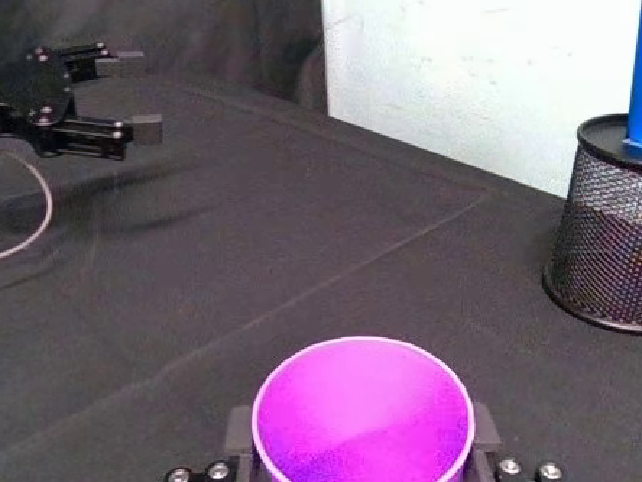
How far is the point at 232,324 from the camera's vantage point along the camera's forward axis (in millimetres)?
330

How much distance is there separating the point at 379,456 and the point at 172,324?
0.620 feet

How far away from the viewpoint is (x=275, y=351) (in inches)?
12.17

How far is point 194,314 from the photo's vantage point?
1.114ft

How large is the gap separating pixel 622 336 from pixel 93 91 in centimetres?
70.8

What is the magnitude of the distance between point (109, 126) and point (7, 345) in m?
0.14

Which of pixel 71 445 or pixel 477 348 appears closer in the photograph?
pixel 71 445

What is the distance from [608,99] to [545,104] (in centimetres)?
8.1

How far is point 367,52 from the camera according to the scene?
96.0cm

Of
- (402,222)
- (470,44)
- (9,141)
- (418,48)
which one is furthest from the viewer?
(418,48)

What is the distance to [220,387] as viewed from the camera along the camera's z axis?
0.29 m

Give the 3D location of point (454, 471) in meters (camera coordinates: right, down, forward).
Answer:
(0.032, 0.055, 0.137)

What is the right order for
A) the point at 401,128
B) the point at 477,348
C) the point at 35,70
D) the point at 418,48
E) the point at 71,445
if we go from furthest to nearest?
1. the point at 401,128
2. the point at 418,48
3. the point at 35,70
4. the point at 477,348
5. the point at 71,445

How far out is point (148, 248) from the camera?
16.01 inches

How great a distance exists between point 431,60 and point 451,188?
446 mm

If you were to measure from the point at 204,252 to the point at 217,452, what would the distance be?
176mm

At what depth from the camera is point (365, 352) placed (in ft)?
0.54

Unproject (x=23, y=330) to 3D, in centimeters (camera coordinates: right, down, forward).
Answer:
(-17.4, 5.2, 32.9)

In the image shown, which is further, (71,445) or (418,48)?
(418,48)

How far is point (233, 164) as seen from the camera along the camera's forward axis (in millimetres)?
538

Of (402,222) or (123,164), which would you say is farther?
(123,164)

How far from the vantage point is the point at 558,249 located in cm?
34.0

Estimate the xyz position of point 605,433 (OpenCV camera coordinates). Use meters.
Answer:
(0.128, 0.086, 0.254)
